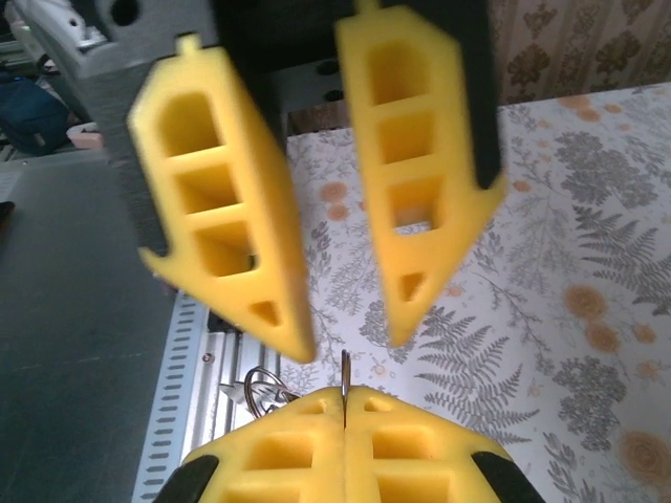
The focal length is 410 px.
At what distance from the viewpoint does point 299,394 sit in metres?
0.401

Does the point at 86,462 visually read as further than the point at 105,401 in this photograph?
No

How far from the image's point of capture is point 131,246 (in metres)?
0.555

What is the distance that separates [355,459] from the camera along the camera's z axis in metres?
0.063

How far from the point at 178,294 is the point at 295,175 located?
23.5cm

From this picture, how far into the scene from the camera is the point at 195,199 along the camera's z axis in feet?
0.265

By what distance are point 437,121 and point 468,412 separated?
0.358 meters

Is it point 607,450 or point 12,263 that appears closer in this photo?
point 607,450

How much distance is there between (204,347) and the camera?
0.448 meters

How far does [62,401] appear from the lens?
430mm

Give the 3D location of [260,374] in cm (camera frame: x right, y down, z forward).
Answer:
(-8.0, 12.6, 41.8)

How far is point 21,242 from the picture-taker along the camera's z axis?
590 mm

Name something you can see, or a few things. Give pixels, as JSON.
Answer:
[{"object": "keyring", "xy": [258, 388]}]

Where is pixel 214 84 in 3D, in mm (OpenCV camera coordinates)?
(-22, -29, 72)

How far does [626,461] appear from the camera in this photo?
0.331 meters
